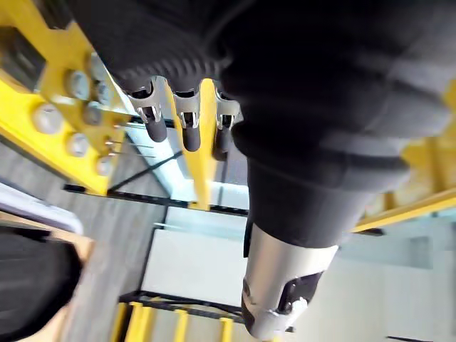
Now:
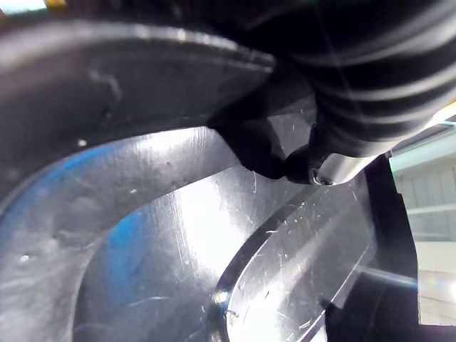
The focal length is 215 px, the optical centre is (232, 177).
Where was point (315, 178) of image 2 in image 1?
moved
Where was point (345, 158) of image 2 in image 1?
moved
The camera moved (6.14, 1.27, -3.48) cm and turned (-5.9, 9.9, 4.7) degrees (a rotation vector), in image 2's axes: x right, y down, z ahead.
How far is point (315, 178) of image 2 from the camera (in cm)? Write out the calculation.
Match in image 1: it moved, so can't triangulate
Estimated depth ≈ 9.6 cm
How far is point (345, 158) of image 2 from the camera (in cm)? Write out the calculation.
Match in image 1: it moved, so can't triangulate
Estimated depth ≈ 8.2 cm
